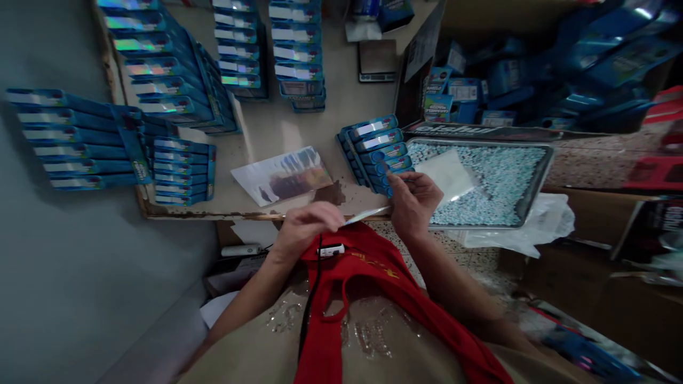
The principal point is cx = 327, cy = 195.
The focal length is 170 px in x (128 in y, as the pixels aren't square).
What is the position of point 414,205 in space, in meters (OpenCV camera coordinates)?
(0.125, 0.020, 0.245)

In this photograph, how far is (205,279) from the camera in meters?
0.837

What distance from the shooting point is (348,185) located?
1.805 feet

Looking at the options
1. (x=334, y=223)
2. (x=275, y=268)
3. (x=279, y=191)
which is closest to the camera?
(x=334, y=223)

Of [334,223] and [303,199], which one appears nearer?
[334,223]

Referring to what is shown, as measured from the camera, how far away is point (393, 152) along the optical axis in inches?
13.74

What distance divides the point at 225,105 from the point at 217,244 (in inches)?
36.99

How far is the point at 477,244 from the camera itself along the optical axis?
0.900 metres

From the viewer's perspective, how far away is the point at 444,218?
24.08 inches

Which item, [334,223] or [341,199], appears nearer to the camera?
[334,223]

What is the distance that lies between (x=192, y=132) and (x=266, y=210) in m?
0.359

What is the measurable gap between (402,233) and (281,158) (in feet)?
1.341

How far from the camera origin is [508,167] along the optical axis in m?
0.578

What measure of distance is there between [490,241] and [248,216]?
3.828 ft

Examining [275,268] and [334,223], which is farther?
[275,268]

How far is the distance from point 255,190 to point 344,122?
369 mm

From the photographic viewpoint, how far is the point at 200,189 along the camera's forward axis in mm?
468

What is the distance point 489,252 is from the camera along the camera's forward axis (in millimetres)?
1755

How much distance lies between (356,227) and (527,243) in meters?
0.926

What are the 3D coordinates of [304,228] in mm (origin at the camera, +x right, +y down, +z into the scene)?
(-34, 65, 248)

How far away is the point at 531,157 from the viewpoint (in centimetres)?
56.5

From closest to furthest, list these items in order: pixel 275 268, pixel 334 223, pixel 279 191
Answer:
pixel 334 223, pixel 275 268, pixel 279 191

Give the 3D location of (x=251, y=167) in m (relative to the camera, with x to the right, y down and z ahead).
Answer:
(-0.215, -0.099, 0.479)
